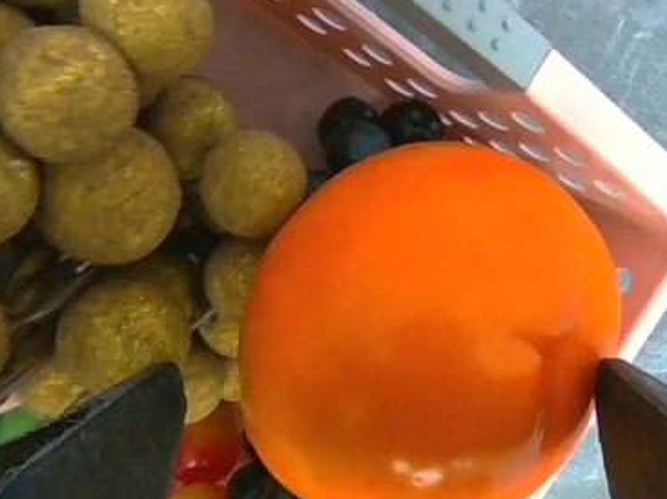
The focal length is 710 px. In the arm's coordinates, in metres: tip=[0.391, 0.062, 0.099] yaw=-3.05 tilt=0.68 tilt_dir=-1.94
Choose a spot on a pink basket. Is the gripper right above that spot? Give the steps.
Pink basket: at (297, 44)
Going straight down, the gripper lands at: (384, 373)
Gap right in the image ~ 0.001 m
Gap up in the image ~ 0.068 m
Image right, in the arm's axes = (cos(yaw), sin(yaw)) = (cos(-3.05), sin(-3.05)) = (-0.996, -0.091)
Image up, in the arm's axes = (-sin(yaw), cos(yaw)) = (0.091, -0.996)
Move = gap right * image right + gap up * image up = 0.001 * (-0.996, -0.091) + 0.068 * (0.091, -0.996) = (0.005, -0.068) m
Target = tip + move = (0.391, 0.062) + (0.005, -0.068) = (0.396, -0.006) m
Length of the move = sqrt(0.005**2 + (-0.068)**2) = 0.068 m
Lined up (within 0.02 m)? 0.068 >= 0.02, so no
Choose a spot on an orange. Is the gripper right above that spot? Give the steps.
Orange: at (430, 319)
Going straight down, the gripper lands at: (384, 373)
Gap right in the image ~ 0.001 m
Gap up in the image ~ 0.019 m
Image right, in the arm's axes = (cos(yaw), sin(yaw)) = (cos(-3.05), sin(-3.05)) = (-0.996, -0.091)
Image up, in the arm's axes = (-sin(yaw), cos(yaw)) = (0.091, -0.996)
Move = gap right * image right + gap up * image up = 0.001 * (-0.996, -0.091) + 0.019 * (0.091, -0.996) = (0.001, -0.019) m
Target = tip + move = (0.391, 0.062) + (0.001, -0.019) = (0.392, 0.043) m
Length of the move = sqrt(0.001**2 + (-0.019)**2) = 0.019 m
Lined up (within 0.02 m)? 0.019 < 0.02, so yes
